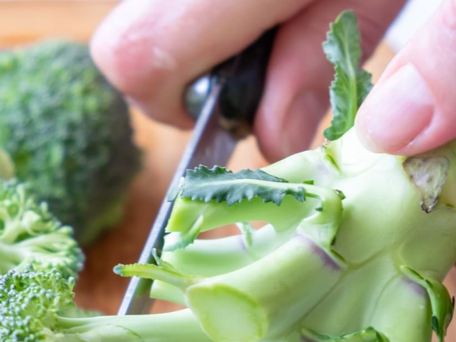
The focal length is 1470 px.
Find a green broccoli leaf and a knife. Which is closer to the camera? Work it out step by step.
Green broccoli leaf: at (346, 73), depth ≈ 33.5 cm
Knife: at (208, 139), depth ≈ 38.4 cm
Compare the depths: 33.5 < 38.4
Closer to the camera: green broccoli leaf
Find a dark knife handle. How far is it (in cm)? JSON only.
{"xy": [235, 85], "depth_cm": 39.7}
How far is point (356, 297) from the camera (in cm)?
32.4
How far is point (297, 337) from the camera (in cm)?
31.9
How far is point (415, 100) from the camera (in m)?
0.307
